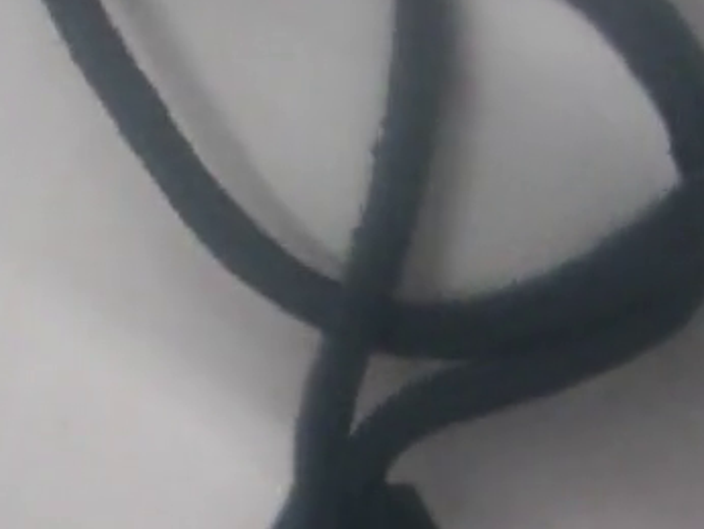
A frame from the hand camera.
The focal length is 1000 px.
The camera sees the surface at <507, 53> at a depth of 11.6 cm.
In this image, the depth of the surface at <37, 414> is roughly 16.4 cm.
In camera coordinates, the surface at <340, 15> has a depth of 12.4 cm.
Relative to the camera, the surface at <481, 23> sits at a depth of 11.7 cm.
Along the camera's viewing axis, the surface at <314, 446> is 13.6 cm out.
The real-world distance between the surface at <481, 23> and the surface at <507, 53> is approximately 0.5 cm.
The surface at <304, 285> is at a depth of 13.3 cm.
